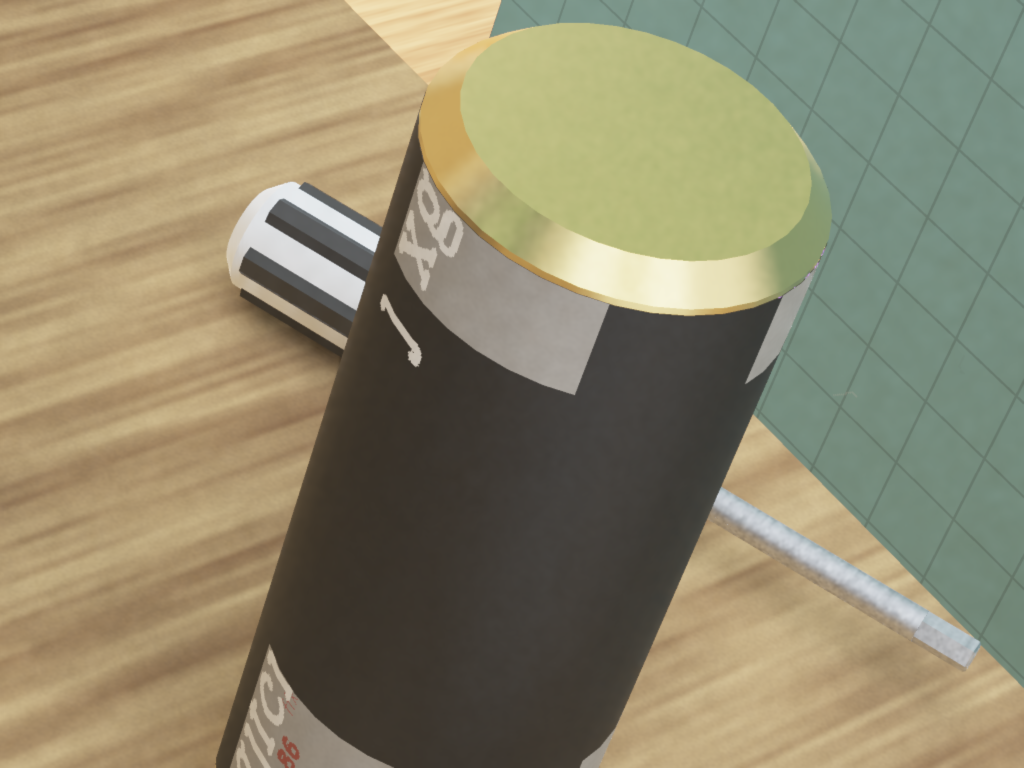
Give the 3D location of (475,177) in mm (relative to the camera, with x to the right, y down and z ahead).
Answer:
(-4, -25, 382)

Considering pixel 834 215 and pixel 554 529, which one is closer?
pixel 554 529

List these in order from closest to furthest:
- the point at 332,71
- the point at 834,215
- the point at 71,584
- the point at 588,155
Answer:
the point at 588,155
the point at 71,584
the point at 332,71
the point at 834,215

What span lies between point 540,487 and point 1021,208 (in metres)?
0.537

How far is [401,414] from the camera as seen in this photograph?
0.402 meters

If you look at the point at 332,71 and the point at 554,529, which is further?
the point at 332,71

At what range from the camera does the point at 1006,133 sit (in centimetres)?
90.9

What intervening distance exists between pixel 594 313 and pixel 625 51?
0.044m

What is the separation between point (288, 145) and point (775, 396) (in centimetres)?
44.2

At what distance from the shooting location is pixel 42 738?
47.5cm

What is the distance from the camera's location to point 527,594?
41.0 cm

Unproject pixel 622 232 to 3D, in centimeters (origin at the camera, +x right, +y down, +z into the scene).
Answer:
(1.3, -1.8, 38.0)

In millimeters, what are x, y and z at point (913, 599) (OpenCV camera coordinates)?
(68, 37, 548)

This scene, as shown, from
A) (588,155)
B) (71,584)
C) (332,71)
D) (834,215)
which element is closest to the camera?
(588,155)

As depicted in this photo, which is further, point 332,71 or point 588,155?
point 332,71

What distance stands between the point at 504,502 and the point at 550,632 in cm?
2.4

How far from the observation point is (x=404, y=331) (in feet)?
1.303

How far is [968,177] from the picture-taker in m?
0.925

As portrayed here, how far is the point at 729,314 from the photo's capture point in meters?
0.382

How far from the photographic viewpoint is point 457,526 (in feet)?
1.329

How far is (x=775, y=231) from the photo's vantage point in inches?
15.26

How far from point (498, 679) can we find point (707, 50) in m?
0.593

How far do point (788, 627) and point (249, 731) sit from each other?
116 millimetres
